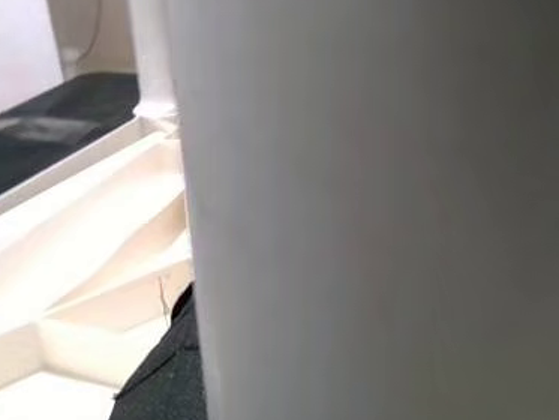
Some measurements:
<question>The point at x=496, y=116 nearer to the lens than the point at x=159, y=401? Return JSON.</question>
<answer>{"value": true}</answer>
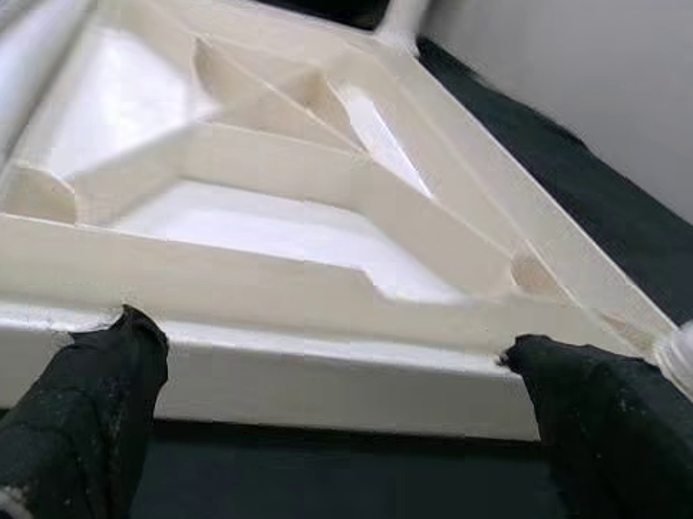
<question>The point at x=88, y=48 nearer to the lens than the point at x=131, y=372? Return JSON.</question>
<answer>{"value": false}</answer>
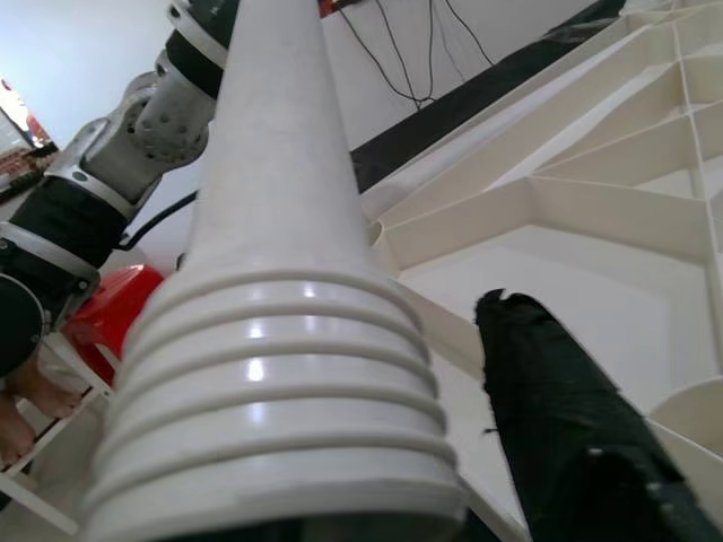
<question>The point at x=411, y=513 nearer to the lens than the point at x=75, y=267? Return JSON.</question>
<answer>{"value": true}</answer>
